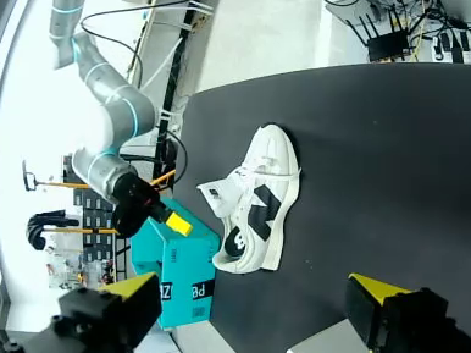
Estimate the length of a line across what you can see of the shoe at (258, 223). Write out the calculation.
Real span ≈ 23.1 cm
Edges: (244, 157), (268, 270)
Span in the image = sqrt((268 - 244)^2 + (270 - 157)^2) = 116 px
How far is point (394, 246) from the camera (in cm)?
31.2
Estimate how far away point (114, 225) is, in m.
0.438
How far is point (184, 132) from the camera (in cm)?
90.4
